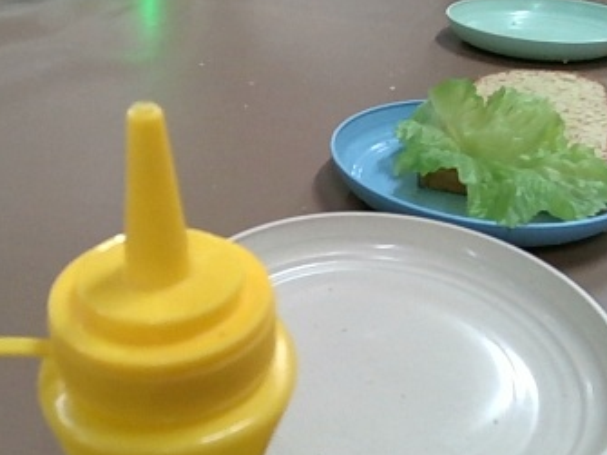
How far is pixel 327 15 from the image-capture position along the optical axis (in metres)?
0.88

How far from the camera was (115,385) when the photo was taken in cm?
10.3

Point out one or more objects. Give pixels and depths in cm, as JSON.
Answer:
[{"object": "upright yellow squeeze bottle", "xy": [167, 356], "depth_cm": 10.3}]

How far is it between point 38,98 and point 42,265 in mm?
273

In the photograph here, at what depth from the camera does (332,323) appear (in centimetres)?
34.1

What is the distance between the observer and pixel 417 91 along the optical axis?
0.65 metres

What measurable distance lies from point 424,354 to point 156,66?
470mm

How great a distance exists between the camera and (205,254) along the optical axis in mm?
115

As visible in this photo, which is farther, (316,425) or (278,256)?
(278,256)

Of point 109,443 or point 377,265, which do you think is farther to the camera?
point 377,265

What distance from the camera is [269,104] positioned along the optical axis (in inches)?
23.95

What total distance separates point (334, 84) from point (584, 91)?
221 mm

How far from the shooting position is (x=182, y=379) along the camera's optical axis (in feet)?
0.34

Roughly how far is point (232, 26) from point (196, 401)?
30.26 inches

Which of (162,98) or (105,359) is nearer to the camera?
(105,359)

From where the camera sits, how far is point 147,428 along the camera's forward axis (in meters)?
0.11

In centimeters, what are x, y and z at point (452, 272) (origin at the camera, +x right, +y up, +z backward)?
(7.5, -2.4, -37.1)

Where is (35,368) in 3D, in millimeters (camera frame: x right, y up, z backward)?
(-122, -64, -306)
